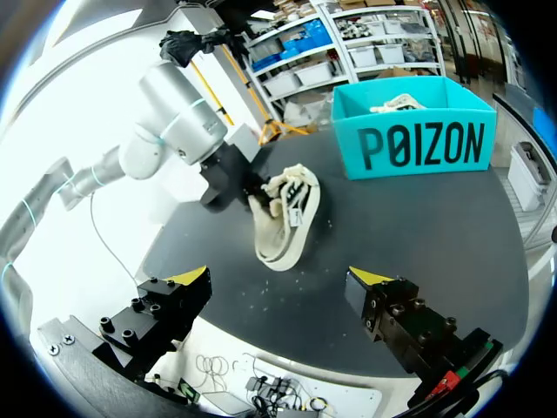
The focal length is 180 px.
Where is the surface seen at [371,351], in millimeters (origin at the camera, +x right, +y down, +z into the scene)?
(129, 204, 175)

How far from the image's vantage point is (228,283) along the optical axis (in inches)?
14.65

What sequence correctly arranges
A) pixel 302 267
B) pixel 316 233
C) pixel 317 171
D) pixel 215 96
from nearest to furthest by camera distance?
pixel 302 267, pixel 316 233, pixel 317 171, pixel 215 96

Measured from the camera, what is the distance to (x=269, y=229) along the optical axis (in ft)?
1.187

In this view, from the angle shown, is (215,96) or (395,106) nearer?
(395,106)

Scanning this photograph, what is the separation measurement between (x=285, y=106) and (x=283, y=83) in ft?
1.811

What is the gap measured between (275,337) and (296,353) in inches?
1.88

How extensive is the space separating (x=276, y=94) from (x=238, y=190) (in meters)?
2.346

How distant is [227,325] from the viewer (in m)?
0.301

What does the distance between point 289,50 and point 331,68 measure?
0.529 meters

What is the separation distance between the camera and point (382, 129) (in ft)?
0.943

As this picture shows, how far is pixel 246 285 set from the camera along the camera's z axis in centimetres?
35.0

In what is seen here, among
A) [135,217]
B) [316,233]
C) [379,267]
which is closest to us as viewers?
[379,267]

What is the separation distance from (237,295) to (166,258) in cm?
38.9

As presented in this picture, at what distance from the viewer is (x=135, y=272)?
93.4cm

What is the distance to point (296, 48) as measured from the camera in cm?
152.3

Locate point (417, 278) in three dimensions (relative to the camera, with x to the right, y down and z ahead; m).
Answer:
(0.213, 0.111, 0.210)

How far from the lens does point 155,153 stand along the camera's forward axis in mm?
259

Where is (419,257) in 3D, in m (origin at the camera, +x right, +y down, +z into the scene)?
(0.227, 0.083, 0.228)

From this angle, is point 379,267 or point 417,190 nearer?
point 379,267

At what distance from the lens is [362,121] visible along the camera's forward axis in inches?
11.52

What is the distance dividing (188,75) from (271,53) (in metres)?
1.108

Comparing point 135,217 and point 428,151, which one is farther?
point 135,217
